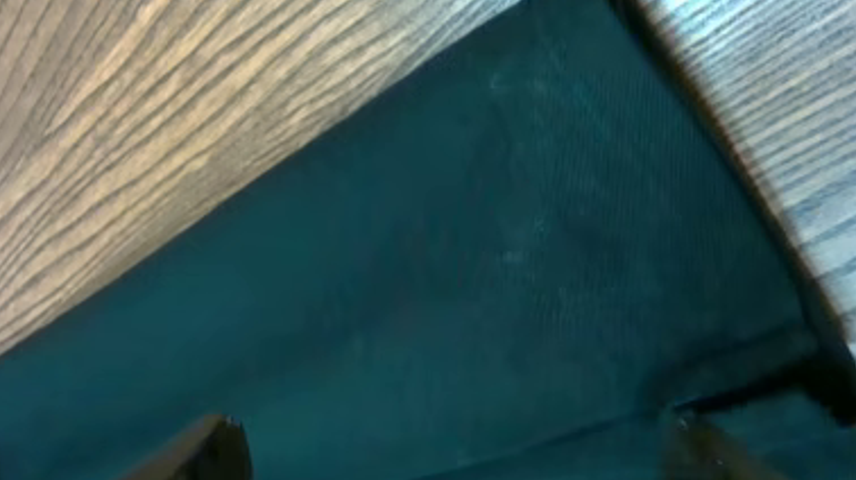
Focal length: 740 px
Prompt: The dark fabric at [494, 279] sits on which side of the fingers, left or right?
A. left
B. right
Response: B. right

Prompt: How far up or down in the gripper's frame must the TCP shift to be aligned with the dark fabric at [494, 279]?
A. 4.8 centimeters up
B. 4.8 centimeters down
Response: B. 4.8 centimeters down

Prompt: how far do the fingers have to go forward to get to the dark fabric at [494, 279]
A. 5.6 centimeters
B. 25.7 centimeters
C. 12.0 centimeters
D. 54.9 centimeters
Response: C. 12.0 centimeters

